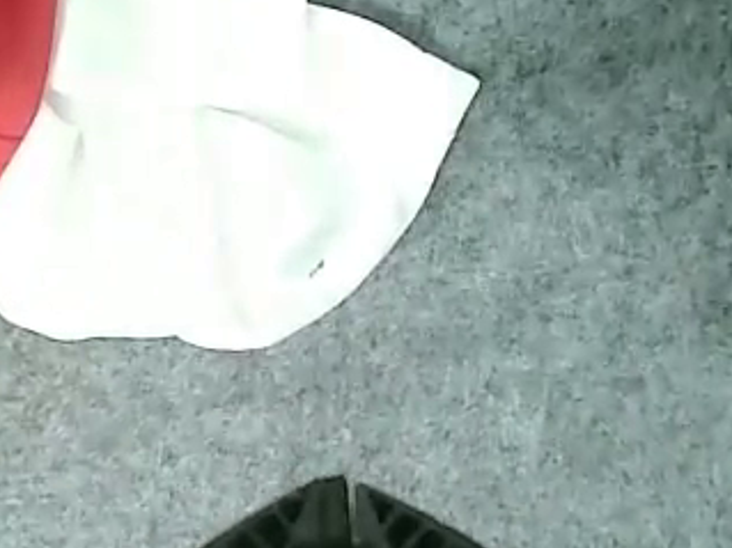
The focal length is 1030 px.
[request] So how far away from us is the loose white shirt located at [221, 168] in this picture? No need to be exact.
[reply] 0.20 m.
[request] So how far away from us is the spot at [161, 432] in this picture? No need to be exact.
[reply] 0.24 m.
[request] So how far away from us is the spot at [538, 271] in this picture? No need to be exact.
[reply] 0.22 m.
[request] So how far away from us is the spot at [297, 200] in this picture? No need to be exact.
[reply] 0.21 m.
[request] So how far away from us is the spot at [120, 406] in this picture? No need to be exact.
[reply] 0.24 m.
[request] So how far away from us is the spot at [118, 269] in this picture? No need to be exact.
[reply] 0.20 m.
